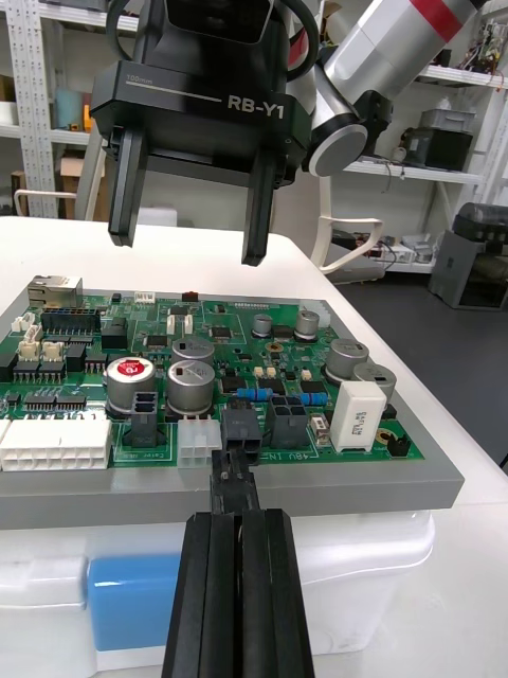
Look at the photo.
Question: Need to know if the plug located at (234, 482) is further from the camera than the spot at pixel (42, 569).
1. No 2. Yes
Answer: 1.

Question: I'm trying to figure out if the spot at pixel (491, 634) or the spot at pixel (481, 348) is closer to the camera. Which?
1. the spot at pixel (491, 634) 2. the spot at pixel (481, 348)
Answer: 1.

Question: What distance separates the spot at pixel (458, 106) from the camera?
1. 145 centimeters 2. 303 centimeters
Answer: 2.

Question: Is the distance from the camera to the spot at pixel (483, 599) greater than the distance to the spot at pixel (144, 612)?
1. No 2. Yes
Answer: 2.

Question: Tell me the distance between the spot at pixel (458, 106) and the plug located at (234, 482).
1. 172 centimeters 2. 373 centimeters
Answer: 2.

